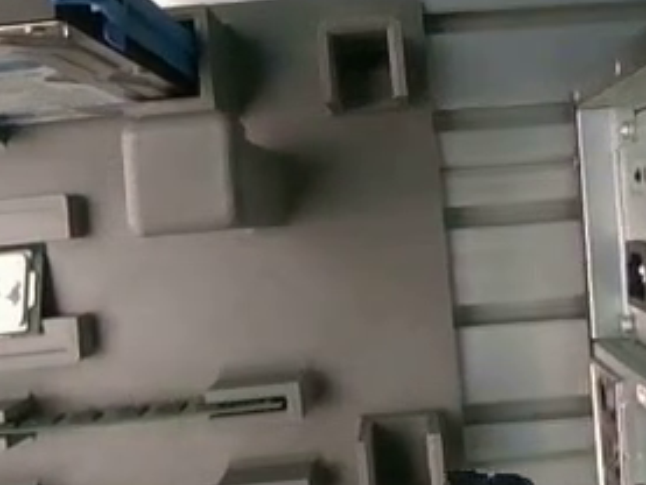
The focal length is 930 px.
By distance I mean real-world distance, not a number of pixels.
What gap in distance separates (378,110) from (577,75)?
0.082 meters

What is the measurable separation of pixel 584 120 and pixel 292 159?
117 mm

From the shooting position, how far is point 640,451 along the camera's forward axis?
0.971 ft

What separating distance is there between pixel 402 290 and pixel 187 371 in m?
0.091

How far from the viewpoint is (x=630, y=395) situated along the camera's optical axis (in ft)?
0.990

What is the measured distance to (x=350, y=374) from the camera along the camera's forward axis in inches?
14.66

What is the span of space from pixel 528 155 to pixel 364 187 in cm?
6.8

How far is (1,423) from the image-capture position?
0.362 meters

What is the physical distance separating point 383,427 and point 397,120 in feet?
0.395

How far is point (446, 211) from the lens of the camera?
14.64 inches

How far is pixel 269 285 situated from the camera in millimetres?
374

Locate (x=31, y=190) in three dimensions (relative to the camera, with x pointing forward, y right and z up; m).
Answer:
(0.379, -0.115, 0.021)

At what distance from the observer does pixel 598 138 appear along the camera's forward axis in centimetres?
35.5

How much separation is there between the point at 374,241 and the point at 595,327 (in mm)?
94

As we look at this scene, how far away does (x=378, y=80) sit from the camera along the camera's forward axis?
1.166 feet

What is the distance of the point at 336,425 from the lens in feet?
1.225

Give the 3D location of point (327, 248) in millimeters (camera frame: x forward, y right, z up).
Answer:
(371, 2, -2)

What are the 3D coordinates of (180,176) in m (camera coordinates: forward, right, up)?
(0.233, -0.035, 0.017)
